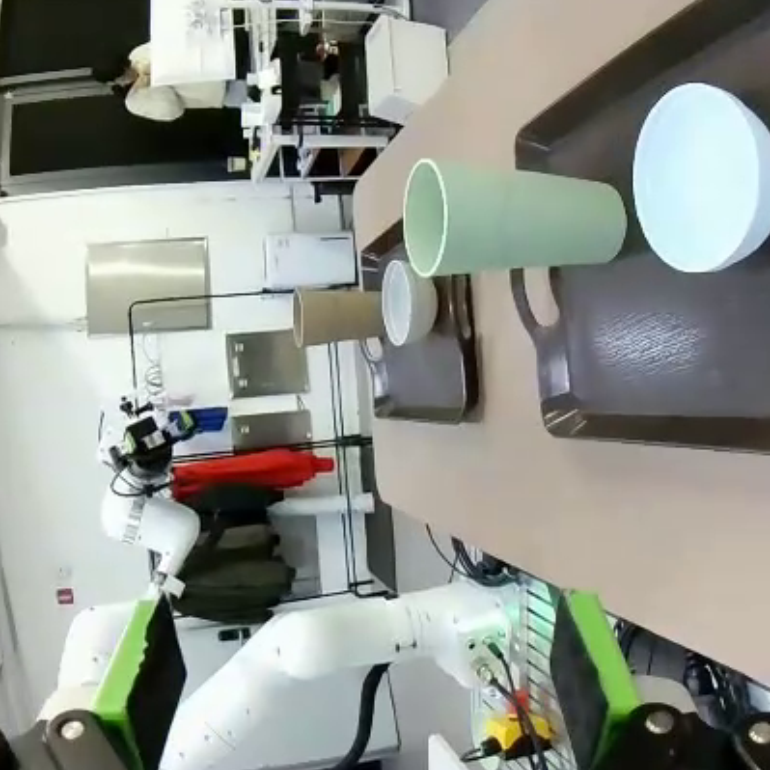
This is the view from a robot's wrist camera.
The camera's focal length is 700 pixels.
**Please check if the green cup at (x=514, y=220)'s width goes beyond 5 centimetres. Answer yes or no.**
Yes

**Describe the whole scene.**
The view is turned on its side and shows a table with two dark trays, along with cups and bowls, in a lab-like room. White robot arms are visible, and gripper fingers with green edges reach in from the bottom of the image. In the background are a white wall with metal panels, hanging clothes and a person near some shelving or a cart.

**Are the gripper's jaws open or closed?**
Open

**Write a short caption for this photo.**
Robot gripper beside a table of trays and tableware

